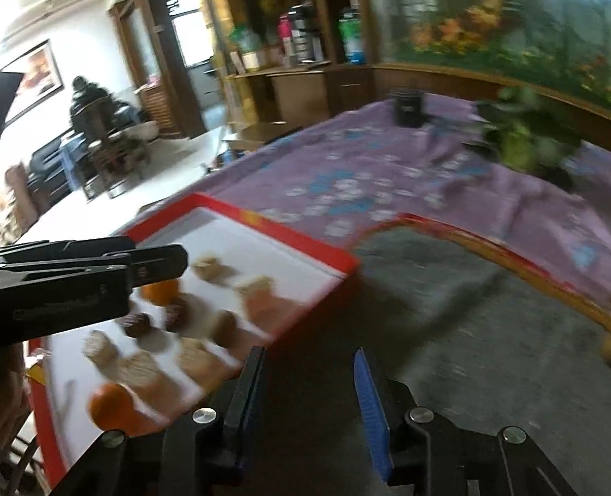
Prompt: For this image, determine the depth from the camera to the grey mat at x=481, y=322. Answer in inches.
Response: About 7.5in from the camera.

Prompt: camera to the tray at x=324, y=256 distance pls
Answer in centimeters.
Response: 24.9cm from the camera.

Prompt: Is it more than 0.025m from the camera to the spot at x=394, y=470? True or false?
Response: True.

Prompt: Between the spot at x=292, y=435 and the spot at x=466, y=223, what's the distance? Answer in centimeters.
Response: About 24.9cm.

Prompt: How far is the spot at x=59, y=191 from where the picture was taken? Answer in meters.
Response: Looks like 3.185m.

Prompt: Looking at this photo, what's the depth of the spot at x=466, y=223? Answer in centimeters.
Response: 28.2cm or so.

